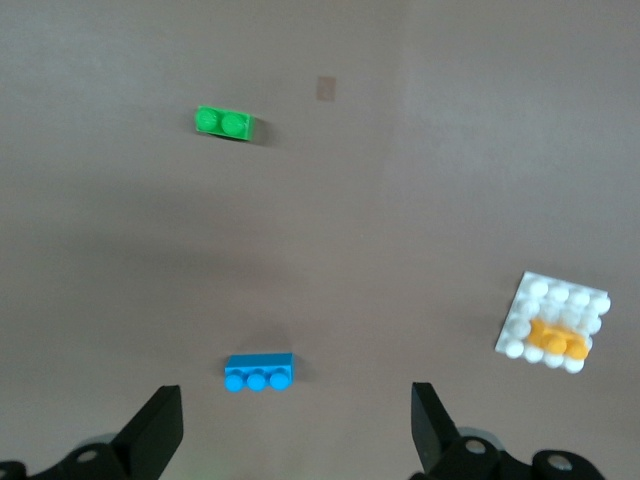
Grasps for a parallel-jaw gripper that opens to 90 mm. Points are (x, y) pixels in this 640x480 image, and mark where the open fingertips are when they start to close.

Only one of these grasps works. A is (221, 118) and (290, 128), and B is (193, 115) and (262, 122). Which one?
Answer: B

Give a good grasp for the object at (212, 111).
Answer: [[225, 143], [229, 103]]

